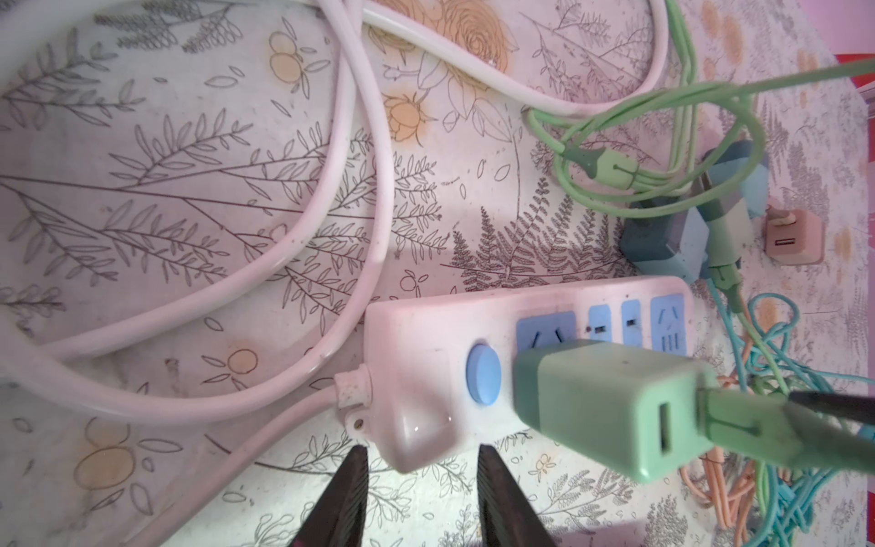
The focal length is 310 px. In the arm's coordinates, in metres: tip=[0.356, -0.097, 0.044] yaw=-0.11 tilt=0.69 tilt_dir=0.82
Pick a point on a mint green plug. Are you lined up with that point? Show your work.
Mint green plug: pixel (611, 403)
Where the gripper would land, going straight down: (427, 456)
Gap right in the image ≈ 0.035 m
Gap up in the image ≈ 0.020 m
Image right, in the arm's axes = (cos(yaw), sin(yaw)) = (cos(-0.11), sin(-0.11)) = (0.994, -0.110)
Image up, in the arm's axes = (-sin(yaw), cos(yaw)) = (0.110, 0.994)
Move = gap right * image right + gap up * image up = 0.035 * (0.994, -0.110) + 0.020 * (0.110, 0.994) = (0.037, 0.016) m
Target = tip + move = (0.356, -0.097) + (0.037, 0.016) = (0.393, -0.081) m
Distance to move = sqrt(0.037^2 + 0.016^2) = 0.040 m
Lined up (within 0.02 m)? 0.040 >= 0.02, so no
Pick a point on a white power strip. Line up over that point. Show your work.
White power strip: pixel (427, 379)
Where the gripper would land, going straight down: (427, 456)
Gap right in the image ≈ -0.002 m
Gap up in the image ≈ 0.023 m
Image right, in the arm's axes = (cos(yaw), sin(yaw)) = (cos(-0.11), sin(-0.11)) = (0.994, -0.110)
Image up, in the arm's axes = (-sin(yaw), cos(yaw)) = (0.110, 0.994)
Move = gap right * image right + gap up * image up = -0.002 * (0.994, -0.110) + 0.023 * (0.110, 0.994) = (0.001, 0.023) m
Target = tip + move = (0.356, -0.097) + (0.001, 0.023) = (0.357, -0.074) m
Distance to move = sqrt(0.001^2 + 0.023^2) = 0.023 m
Lined up already (within 0.02 m)? 0.023 >= 0.02, so no
